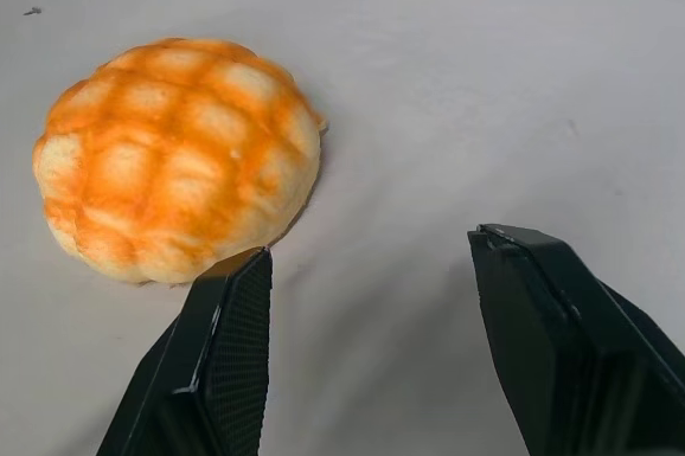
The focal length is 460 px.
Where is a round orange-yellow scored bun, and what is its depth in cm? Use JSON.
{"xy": [175, 160], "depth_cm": 12.8}
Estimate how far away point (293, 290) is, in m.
0.131
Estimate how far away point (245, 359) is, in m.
0.077
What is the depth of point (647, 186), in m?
0.145
